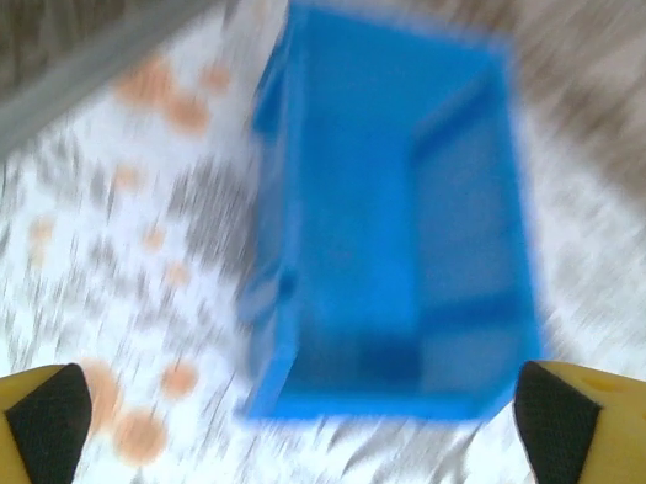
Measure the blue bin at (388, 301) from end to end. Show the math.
Physical size ≈ 23.8 cm
Edge pixels: (389, 415), (392, 23)
Apparent size = √((392 - 389)² + (415 - 23)²) = 392 px
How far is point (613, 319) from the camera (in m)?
0.420
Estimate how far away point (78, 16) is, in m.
0.371
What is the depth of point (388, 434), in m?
0.331
